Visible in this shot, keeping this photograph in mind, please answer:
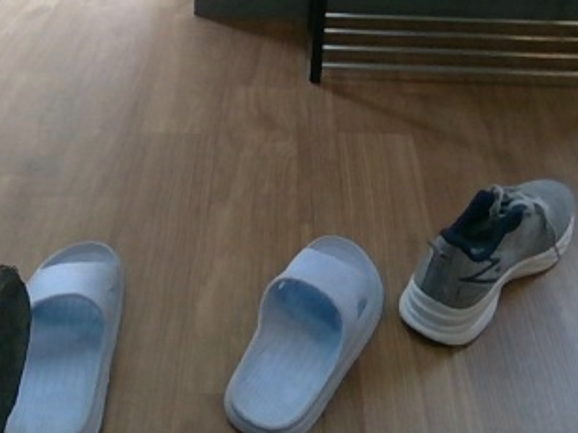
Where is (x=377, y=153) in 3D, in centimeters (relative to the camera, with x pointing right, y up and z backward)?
(11.6, 8.4, -99.2)

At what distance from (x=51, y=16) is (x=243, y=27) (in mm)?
348

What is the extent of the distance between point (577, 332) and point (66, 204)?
0.575 m

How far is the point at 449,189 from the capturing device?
934 millimetres

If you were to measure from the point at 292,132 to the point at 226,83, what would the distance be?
0.171 meters

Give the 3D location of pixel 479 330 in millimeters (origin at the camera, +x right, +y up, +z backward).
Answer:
(185, -109, -758)

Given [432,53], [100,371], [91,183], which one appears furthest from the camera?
[432,53]

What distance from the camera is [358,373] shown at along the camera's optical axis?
72.6 centimetres

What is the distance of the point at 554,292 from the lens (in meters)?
0.808

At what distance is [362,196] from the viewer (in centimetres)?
91.8

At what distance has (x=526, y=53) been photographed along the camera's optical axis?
1208 mm

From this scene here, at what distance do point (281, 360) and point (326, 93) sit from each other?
1.724 ft

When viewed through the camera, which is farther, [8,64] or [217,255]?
[8,64]

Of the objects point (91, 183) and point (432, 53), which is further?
point (432, 53)

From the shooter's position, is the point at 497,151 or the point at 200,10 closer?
the point at 497,151

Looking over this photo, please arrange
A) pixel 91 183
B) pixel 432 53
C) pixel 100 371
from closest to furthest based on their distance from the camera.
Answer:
pixel 100 371 < pixel 91 183 < pixel 432 53

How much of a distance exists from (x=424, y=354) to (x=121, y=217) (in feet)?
1.218

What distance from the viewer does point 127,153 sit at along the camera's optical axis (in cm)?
97.3

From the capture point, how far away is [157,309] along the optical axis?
77.1 centimetres

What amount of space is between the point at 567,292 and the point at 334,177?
30.1 centimetres

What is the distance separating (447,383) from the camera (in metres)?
0.723

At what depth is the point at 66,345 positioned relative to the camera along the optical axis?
2.280 feet

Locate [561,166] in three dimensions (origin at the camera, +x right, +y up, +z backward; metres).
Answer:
(0.353, 0.066, -0.984)
